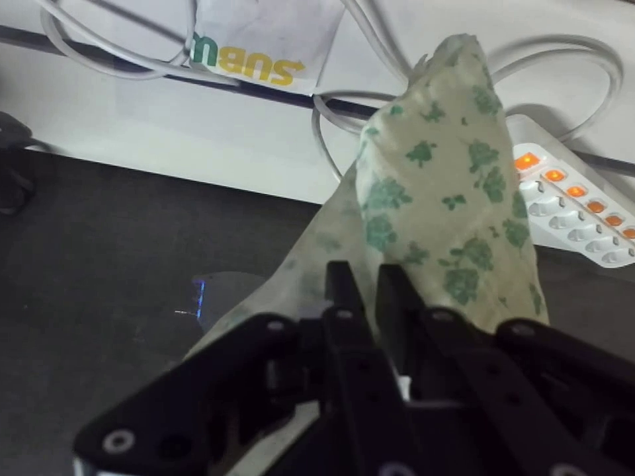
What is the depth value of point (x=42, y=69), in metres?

0.465

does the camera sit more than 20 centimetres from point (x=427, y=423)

no

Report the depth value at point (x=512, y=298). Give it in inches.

6.9

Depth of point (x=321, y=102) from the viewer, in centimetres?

48.0

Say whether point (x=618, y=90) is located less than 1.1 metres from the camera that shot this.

yes

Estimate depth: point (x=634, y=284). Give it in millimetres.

770

